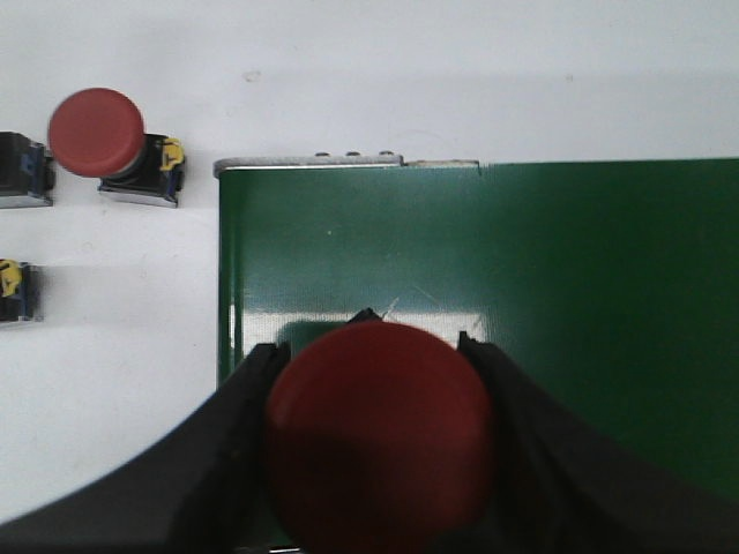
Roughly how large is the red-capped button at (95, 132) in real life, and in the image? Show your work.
Real size: about 3.7 cm
Endpoints: (49, 132), (143, 132)
Size in the image = 143 - 49 = 94 px
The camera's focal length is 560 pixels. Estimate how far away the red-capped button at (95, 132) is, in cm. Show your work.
Distance = focal length * real size / size in the image = 560 * 3.7 / 94 = 22.0 cm
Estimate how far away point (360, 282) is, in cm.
23.4
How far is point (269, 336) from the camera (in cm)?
22.9
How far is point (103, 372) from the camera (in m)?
0.289
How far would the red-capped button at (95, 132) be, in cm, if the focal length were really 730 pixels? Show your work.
Distance = focal length * real size / size in the image = 730 * 3.7 / 94 = 28.7 cm
